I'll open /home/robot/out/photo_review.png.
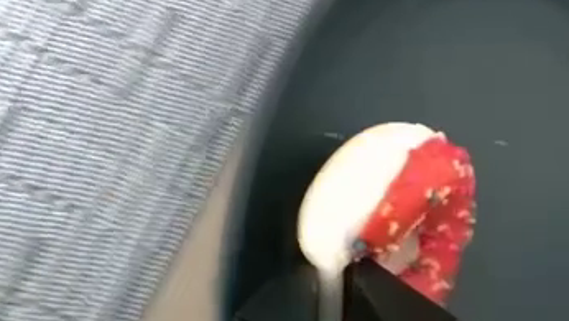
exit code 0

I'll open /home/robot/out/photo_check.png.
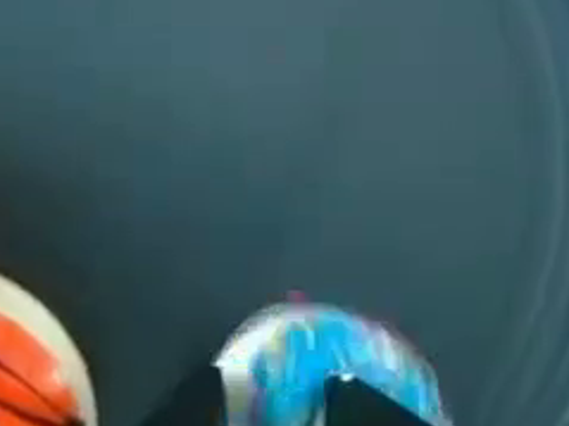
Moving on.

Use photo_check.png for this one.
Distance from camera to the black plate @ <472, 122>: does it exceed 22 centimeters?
no
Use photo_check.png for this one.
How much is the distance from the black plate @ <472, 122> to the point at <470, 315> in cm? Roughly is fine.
roughly 4 centimeters
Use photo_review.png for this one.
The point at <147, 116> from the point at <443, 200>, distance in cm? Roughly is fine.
roughly 8 centimeters
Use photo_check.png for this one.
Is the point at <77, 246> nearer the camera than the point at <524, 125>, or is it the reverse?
the point at <77, 246>
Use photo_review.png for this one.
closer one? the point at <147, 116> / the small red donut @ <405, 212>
the small red donut @ <405, 212>
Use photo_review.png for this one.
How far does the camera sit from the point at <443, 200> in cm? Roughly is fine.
roughly 12 centimeters
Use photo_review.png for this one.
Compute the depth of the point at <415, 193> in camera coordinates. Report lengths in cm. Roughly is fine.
roughly 11 centimeters
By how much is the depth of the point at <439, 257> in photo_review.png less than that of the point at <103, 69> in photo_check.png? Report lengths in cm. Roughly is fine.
3 centimeters
